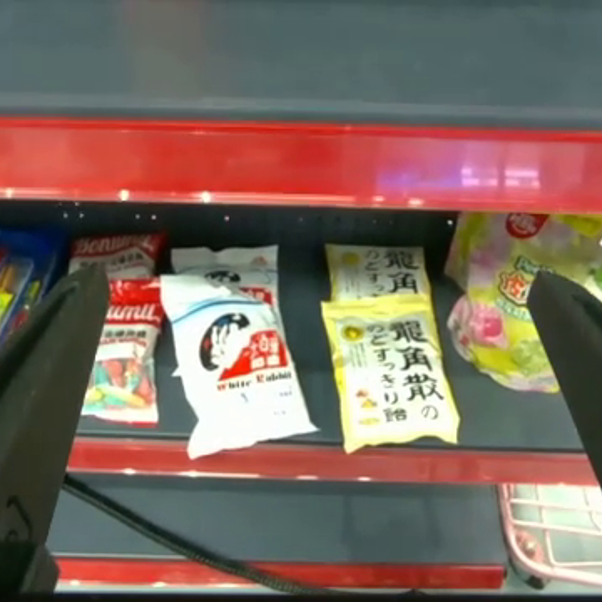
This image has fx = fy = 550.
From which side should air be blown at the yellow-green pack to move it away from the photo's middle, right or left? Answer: Left.
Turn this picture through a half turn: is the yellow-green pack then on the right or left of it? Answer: Left.
